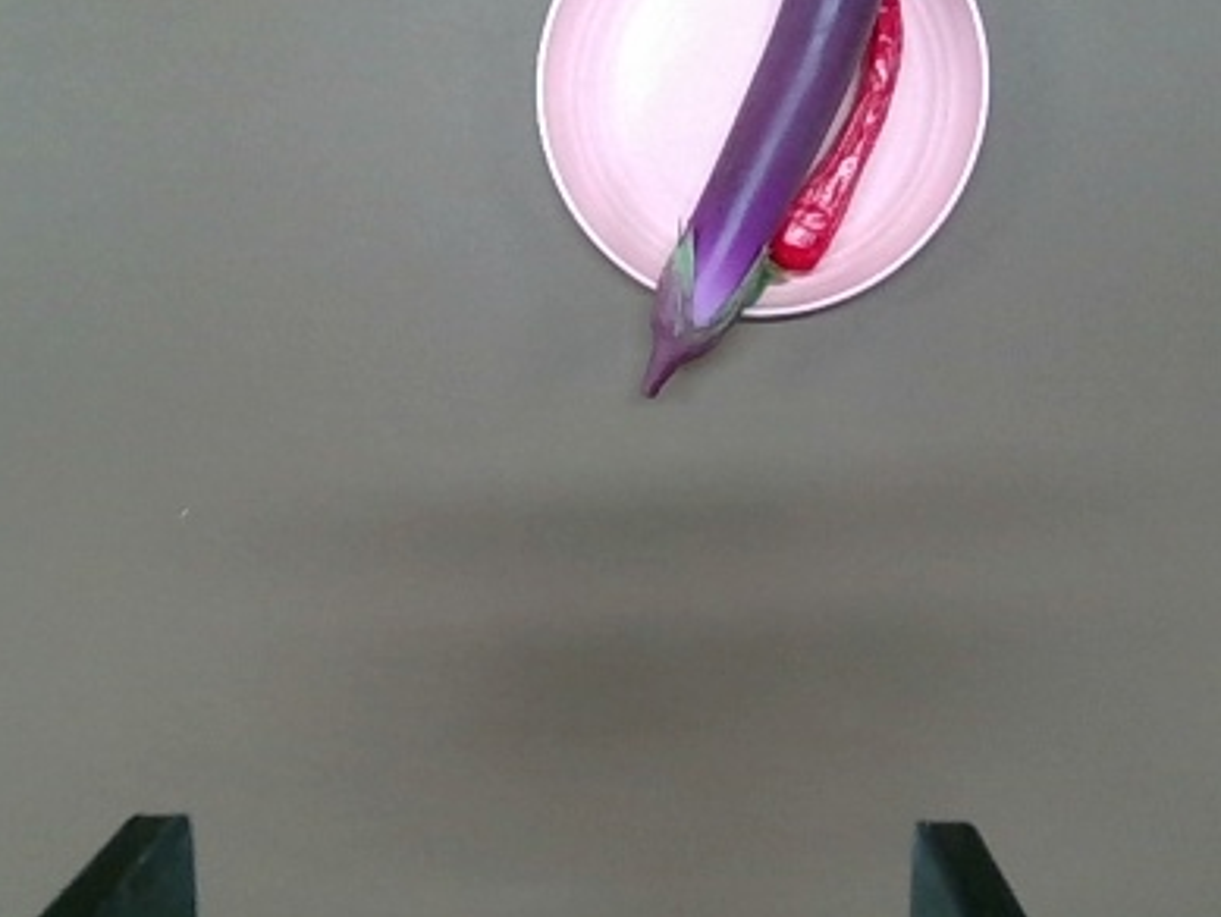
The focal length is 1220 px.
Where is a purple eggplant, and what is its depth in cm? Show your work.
Position in the image: (720, 271)
Edge pixels: (746, 101), (828, 133)
Apparent span = √((828 - 746)² + (133 - 101)²) = 88 px
Physical span ≈ 3.6 cm
Distance from the camera = focal length · physical span / apparent span = 1220 · 3.6 / 88 = 49.9 cm
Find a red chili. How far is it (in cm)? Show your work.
Position in the image: (808, 230)
Edge pixels: (789, 273), (900, 19)
Apparent span = √((900 - 789)² + (273 - 19)²) = 277 px
Physical span ≈ 11.8 cm
Distance from the camera = focal length · physical span / apparent span = 1220 · 11.8 / 277 = 52.0 cm
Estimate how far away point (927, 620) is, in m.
0.576
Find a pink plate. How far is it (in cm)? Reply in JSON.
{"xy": [663, 10], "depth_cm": 54.4}
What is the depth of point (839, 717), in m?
0.585
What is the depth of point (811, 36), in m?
0.484
